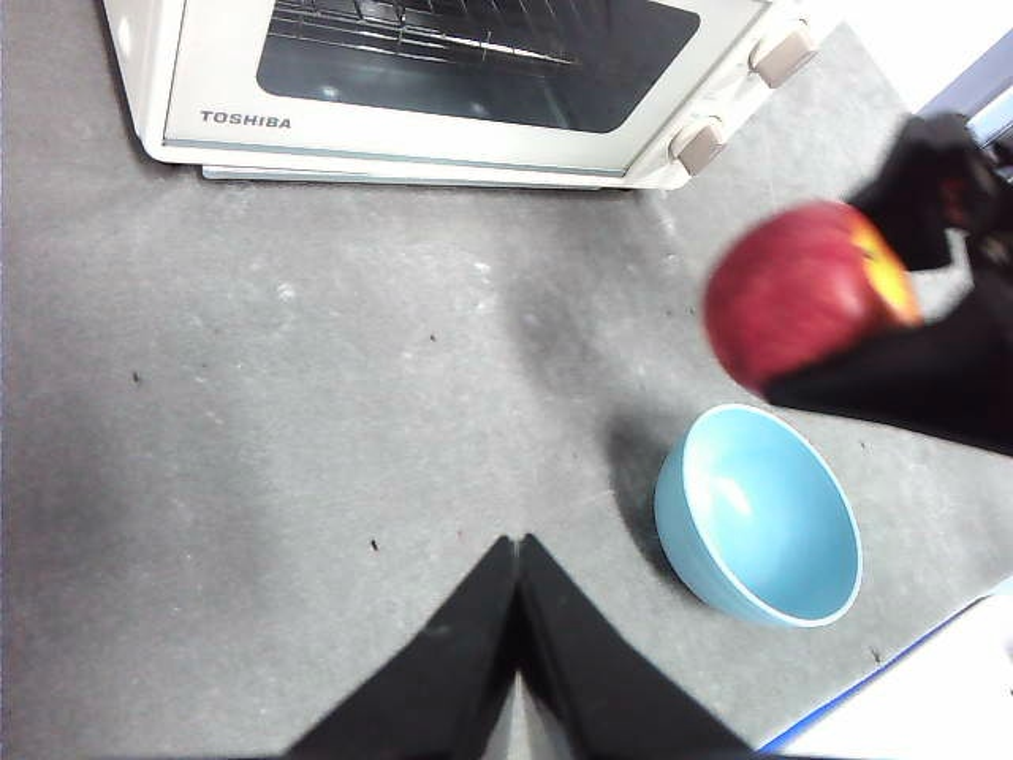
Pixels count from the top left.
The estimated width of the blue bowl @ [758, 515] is 113 mm.
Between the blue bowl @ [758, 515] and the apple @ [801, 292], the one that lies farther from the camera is the blue bowl.
